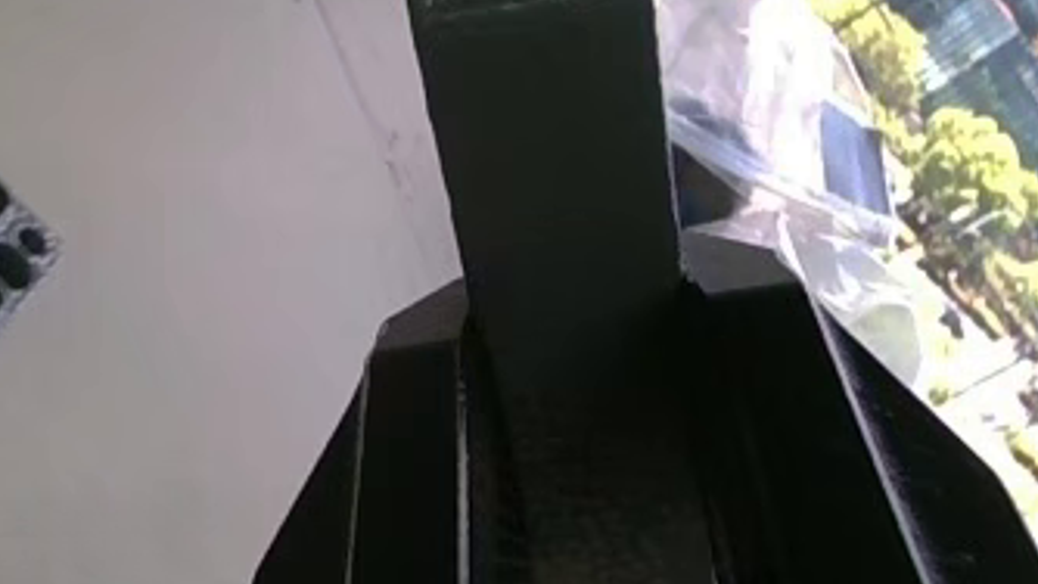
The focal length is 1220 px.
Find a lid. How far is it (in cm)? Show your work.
Location: (557, 299)
Opposite edges: (464, 269), (679, 233)
Apparent span = √((679 - 464)² + (269 - 233)²) = 218 px
Physical span ≈ 1.5 cm
Distance = focal length · physical span / apparent span = 1220 · 1.5 / 218 = 8.4 cm
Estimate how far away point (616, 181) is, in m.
0.080
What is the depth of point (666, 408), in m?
0.086
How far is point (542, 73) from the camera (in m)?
0.077
